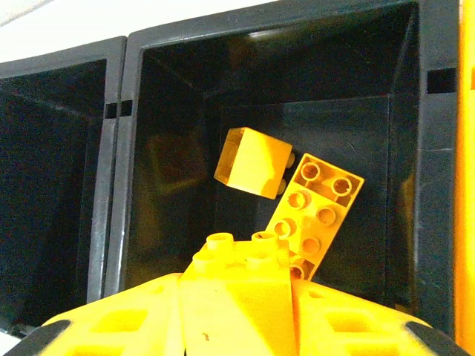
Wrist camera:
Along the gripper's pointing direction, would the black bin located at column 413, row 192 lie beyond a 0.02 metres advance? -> nope
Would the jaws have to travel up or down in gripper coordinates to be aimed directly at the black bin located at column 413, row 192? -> up
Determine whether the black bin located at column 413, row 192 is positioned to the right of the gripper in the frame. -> yep
